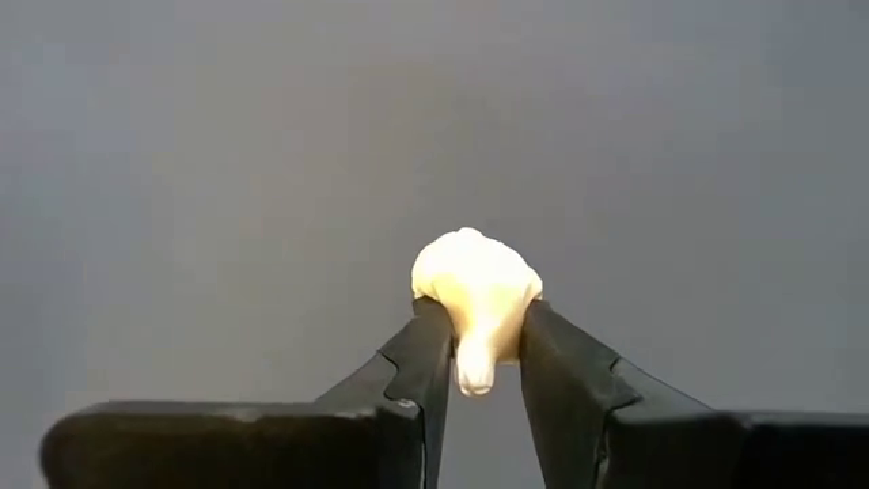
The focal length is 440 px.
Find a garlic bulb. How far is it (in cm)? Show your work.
Pixel: (473, 288)
Opposite edges: (450, 233), (513, 359)
Size in the image = sqrt((513 - 450)**2 + (359 - 233)**2) = 141 px
True size ~ 3.3 cm
Depth = focal length * true size / size in the image = 440 * 3.3 / 141 = 10.3 cm
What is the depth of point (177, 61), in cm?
17.8
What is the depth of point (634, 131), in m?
0.18
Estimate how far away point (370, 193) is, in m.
0.18
